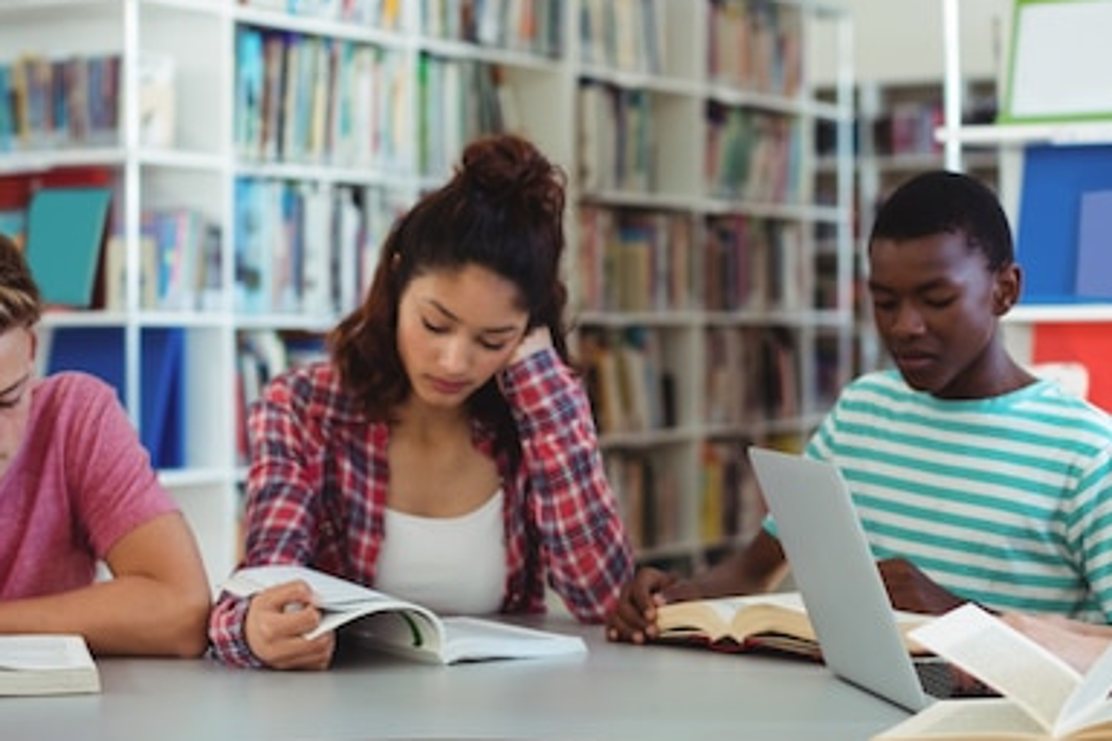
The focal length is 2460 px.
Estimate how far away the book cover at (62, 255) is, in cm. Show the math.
Endpoints: (71, 187), (55, 306)
Real span ≈ 23.3 cm
Apparent span = sqrt((71 - 55)^2 + (306 - 187)^2) = 120 px
Depth = focal length * real span / apparent span = 2460 * 23.3 / 120 = 477.6 cm
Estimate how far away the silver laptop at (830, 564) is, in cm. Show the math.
Endpoints: (785, 453), (889, 703)
Real span ≈ 23.1 cm
Apparent span = sqrt((889 - 785)^2 + (703 - 453)^2) = 271 px
Depth = focal length * real span / apparent span = 2460 * 23.1 / 271 = 209.7 cm
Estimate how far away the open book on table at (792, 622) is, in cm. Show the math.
Endpoints: (657, 625), (932, 654)
Real span ≈ 27.7 cm
Apparent span = sqrt((932 - 657)^2 + (654 - 625)^2) = 277 px
Depth = focal length * real span / apparent span = 2460 * 27.7 / 277 = 246.0 cm
